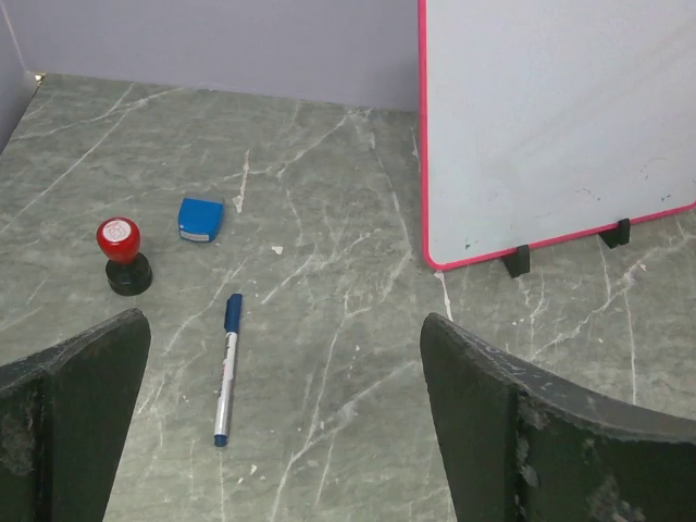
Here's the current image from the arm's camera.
At what distance from the camera does the pen at column 224, row 370 appear?
(A) 15.8 inches
(B) 29.3 inches

A

How much farther than the point at column 644, row 420 is the point at column 189, row 213 from the camera?
(A) 9.4 inches
(B) 15.9 inches

B

The point at column 642, row 73 or the point at column 448, row 92, farther from camera?
(A) the point at column 448, row 92
(B) the point at column 642, row 73

B

30 inches — is the point at column 126, row 291 closer than that to the camera?
(A) No
(B) Yes

B

Guess how far the point at column 629, row 138 is from the lens.
(A) 10.0 inches
(B) 21.8 inches
(C) 47.8 inches

B

Please report the distance between the lens and the point at column 536, row 436.
(A) 6.0 inches
(B) 1.6 inches
(C) 11.5 inches
(D) 3.1 inches

D

